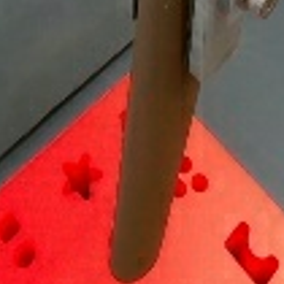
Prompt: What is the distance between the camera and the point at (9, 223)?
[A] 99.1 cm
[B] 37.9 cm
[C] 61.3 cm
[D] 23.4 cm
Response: [B]

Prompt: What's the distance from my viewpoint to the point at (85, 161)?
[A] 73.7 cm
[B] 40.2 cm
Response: [B]

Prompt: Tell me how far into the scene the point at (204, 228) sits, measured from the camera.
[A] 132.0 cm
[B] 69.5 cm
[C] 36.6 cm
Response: [C]

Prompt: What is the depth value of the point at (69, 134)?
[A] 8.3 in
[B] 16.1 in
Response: [B]

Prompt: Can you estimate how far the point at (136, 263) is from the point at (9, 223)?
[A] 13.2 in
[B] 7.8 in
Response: [B]

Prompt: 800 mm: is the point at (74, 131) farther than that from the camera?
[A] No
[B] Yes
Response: [A]

